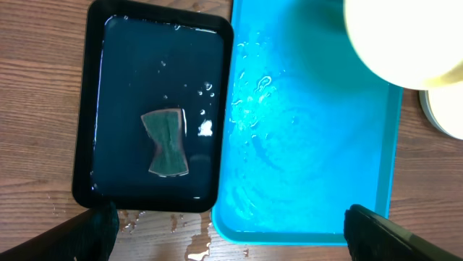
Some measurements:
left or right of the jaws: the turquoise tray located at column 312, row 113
Right for the turquoise tray located at column 312, row 113.

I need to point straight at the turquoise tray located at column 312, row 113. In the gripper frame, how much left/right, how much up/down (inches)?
Shift 5.2 in right and 2.8 in down.

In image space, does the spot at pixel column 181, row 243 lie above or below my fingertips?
In the picture, the spot at pixel column 181, row 243 is below the fingertips.

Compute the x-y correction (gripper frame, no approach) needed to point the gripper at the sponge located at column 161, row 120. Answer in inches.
It's 3.8 in left and 2.2 in down.

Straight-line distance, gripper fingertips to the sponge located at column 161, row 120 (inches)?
I estimate 9.7 in.

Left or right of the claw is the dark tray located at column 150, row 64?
Left, no doubt.

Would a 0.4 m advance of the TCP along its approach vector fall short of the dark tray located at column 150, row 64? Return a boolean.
False

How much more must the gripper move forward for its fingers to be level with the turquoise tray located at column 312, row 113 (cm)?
The turquoise tray located at column 312, row 113 is 28.9 cm ahead.

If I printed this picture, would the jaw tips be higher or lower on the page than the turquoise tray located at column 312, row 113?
In the picture, the jaw tips appear lower than the turquoise tray located at column 312, row 113.

